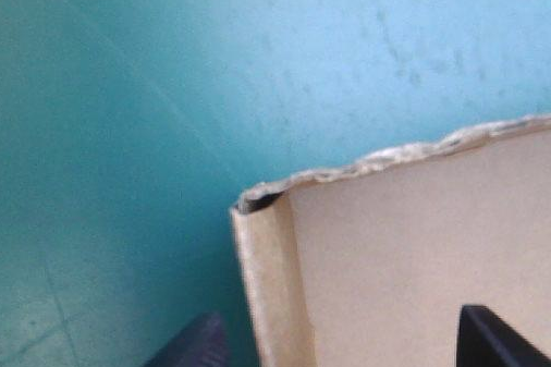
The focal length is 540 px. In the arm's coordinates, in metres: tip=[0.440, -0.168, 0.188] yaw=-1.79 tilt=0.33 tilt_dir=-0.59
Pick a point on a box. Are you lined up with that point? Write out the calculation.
Box: pixel (549, 220)
Going straight down, the gripper lands at: (310, 269)
Gap right in the picture ≈ 0.105 m
Gap up in the picture ≈ 0.017 m
Picture right, in the arm's axes = (cos(yaw), sin(yaw)) = (cos(-1.79), sin(-1.79)) = (-0.217, -0.976)
Picture up, in the arm's axes = (-sin(yaw), cos(yaw)) = (0.976, -0.217)
Move = gap right × picture right + gap up × picture up = 0.105 × (-0.217, -0.976) + 0.017 × (0.976, -0.217) = (-0.006, -0.106) m
New position = tip + move = (0.440, -0.168) + (-0.006, -0.106) = (0.434, -0.274) m
Distance to move = √((-0.006)² + (-0.106)²) = 0.106 m
Lined up (within 0.02 m)? 0.106 ≥ 0.02, so no
